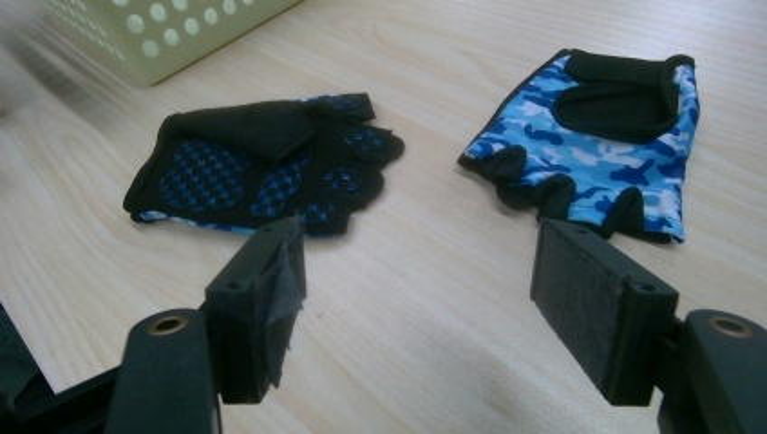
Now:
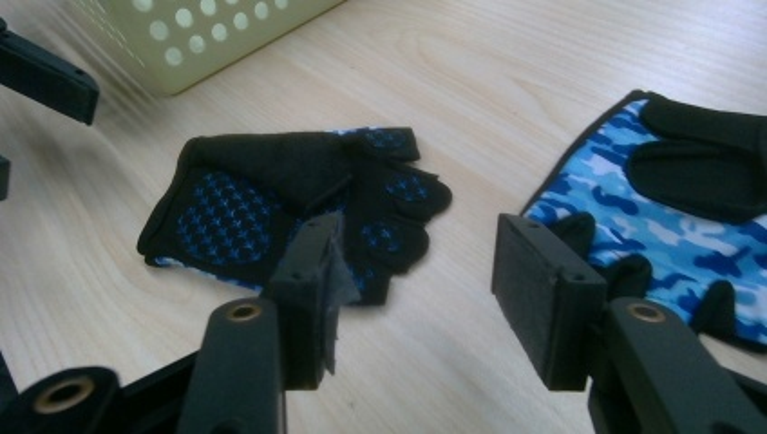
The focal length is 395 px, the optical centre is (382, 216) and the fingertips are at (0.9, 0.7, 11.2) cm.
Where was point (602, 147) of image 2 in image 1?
[532, 94]
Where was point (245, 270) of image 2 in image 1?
[221, 214]
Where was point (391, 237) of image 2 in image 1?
[350, 179]
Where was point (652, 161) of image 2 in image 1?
[575, 102]
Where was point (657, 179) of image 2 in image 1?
[579, 115]
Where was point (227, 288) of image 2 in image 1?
[205, 234]
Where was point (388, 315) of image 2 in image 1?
[349, 243]
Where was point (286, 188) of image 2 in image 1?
[255, 146]
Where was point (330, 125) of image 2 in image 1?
[294, 96]
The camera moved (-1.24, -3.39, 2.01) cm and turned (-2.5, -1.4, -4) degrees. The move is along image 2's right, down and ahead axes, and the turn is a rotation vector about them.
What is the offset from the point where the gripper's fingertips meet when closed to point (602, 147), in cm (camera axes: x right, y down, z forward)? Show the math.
Same point in image 1: (532, 94)
Lens distortion: small
Corrected for the turn = (532, 94) rotated by (2.5, 1.4, 4) degrees = (554, 85)
Shift in y = 85 - 147 = -62 px
Pixels from centre = 85 - 216 = -131 px
Depth = (focal length * move down - pixels from centre * move ahead) / shift = (395 * (-3.39) - (-131) * 2.01) / (-62) = (-1339.05 - (-263.31)) / (-62) = -1075.74 / (-62) = 17.4 cm
Right of the camera = (x - centre x) * depth / focal length = (602 - 382) * 17.4 / 395 = 9.7 cm
Down from the camera = (y - centre y) * depth / focal length = (147 - 216) * 17.4 / 395 = -3.0 cm
From the fingertips = (right, down, depth) - fingertips = (9.7, -3.0, 17.4) - (0.9, 0.7, 11.2) = (8.8, -3.7, 6.2) cm
Between the fingers? no
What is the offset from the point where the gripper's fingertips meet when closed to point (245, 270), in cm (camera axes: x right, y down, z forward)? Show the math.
Same point in image 1: (221, 214)
Lens distortion: small
Corrected for the turn = (221, 214) rotated by (2.5, 1.4, 4) degrees = (233, 186)
Shift in y = 186 - 270 = -84 px
Pixels from centre = 186 - 216 = -30 px
Depth = (focal length * move down - pixels from centre * move ahead) / shift = (395 * (-3.39) - (-30) * 2.01) / (-84) = (-1339.05 - (-60.3)) / (-84) = -1278.75 / (-84) = 15.2 cm
Right of the camera = (x - centre x) * depth / focal length = (245 - 382) * 15.2 / 395 = -5.3 cm
Down from the camera = (y - centre y) * depth / focal length = (270 - 216) * 15.2 / 395 = 2.1 cm
From the fingertips = (right, down, depth) - fingertips = (-5.3, 2.1, 15.2) - (0.9, 0.7, 11.2) = (-6.2, 1.4, 4.0) cm
Between the fingers? no
